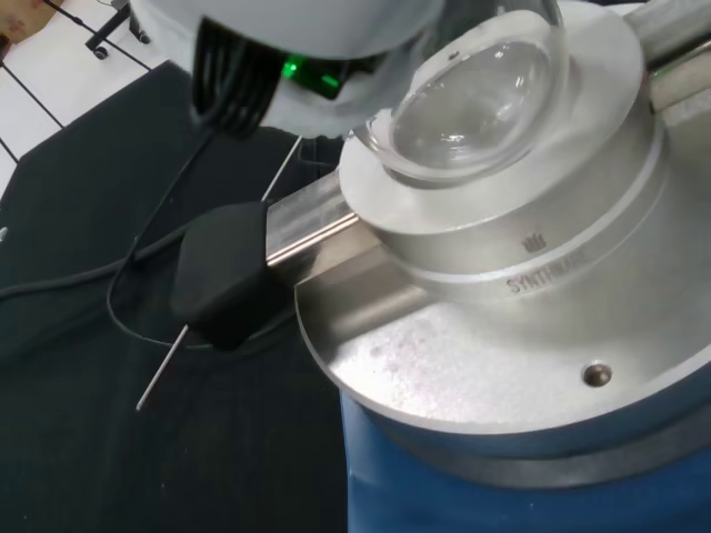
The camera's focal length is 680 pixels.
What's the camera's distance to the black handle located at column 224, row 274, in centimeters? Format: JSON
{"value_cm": 18.6}
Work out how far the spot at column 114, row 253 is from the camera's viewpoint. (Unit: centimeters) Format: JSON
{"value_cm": 48.7}
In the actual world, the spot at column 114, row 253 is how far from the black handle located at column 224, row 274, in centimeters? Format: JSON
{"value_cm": 33.2}
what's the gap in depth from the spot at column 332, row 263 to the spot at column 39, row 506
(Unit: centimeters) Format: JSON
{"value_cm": 17.0}
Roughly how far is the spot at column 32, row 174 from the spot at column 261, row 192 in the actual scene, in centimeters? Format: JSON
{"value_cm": 35.8}
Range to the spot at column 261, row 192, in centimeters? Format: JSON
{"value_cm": 43.5}
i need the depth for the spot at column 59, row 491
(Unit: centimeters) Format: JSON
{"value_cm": 35.4}
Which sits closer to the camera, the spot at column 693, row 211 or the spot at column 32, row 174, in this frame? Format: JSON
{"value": "spot at column 693, row 211"}
